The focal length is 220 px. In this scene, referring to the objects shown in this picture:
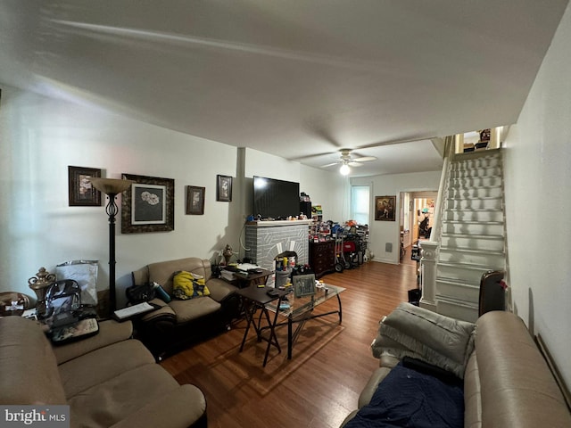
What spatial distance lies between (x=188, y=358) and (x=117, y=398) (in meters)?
1.07

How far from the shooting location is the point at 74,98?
2.20m

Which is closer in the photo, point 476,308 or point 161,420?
point 161,420

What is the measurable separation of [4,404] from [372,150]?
14.5 ft

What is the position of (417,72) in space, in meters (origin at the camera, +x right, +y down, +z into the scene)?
(0.98, -1.06, 1.67)

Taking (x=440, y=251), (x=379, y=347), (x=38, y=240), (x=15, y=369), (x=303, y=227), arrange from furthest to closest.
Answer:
(x=303, y=227) → (x=440, y=251) → (x=38, y=240) → (x=379, y=347) → (x=15, y=369)

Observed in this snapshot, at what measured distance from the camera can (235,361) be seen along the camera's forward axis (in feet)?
7.41

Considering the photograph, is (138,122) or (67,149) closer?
(67,149)

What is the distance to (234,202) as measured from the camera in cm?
390

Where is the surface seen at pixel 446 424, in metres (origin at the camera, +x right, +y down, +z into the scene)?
(0.78, 1.03, 1.09)

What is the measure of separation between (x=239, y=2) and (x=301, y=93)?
37.6 inches

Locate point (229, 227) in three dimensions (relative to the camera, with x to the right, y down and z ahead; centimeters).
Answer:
(-95, 24, 384)

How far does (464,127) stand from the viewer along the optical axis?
2.82 meters

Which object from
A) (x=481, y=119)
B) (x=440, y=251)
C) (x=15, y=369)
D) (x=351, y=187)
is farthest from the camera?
(x=351, y=187)

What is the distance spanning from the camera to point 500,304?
2.38 m

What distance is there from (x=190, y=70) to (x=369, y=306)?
3819 mm

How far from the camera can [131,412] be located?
1244 mm

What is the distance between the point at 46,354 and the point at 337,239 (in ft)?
17.6

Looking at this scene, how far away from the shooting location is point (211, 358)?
2.30 meters

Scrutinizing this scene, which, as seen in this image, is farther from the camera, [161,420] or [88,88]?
[88,88]

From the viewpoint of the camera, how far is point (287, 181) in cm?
462

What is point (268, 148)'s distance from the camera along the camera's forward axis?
3.91m

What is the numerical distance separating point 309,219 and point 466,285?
2.89 meters
